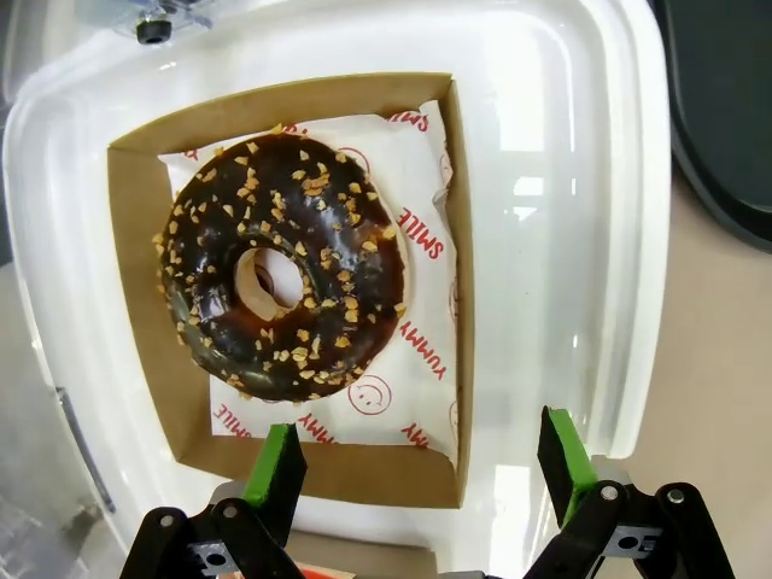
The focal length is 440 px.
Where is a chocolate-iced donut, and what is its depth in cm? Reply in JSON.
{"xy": [285, 193], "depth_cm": 12.5}
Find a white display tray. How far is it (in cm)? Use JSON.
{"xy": [559, 77], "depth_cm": 12.2}
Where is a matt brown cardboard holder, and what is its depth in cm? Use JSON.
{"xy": [355, 473], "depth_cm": 16.8}
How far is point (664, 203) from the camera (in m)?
0.11
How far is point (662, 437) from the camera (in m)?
0.16
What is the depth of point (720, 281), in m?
0.13
